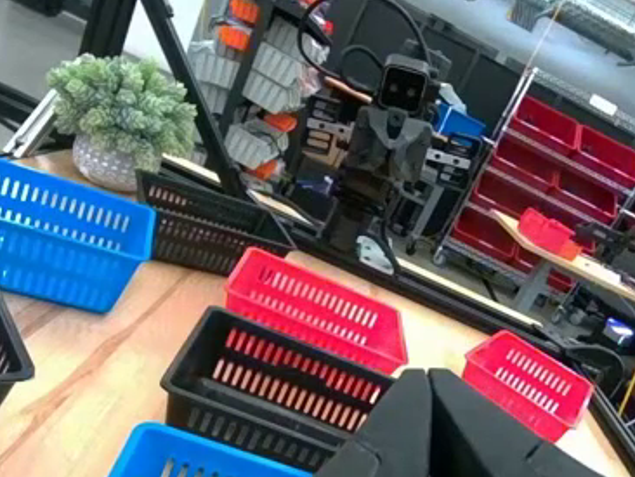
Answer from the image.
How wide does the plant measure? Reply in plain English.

About 95 mm across.

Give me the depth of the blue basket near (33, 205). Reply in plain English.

448 mm from the camera.

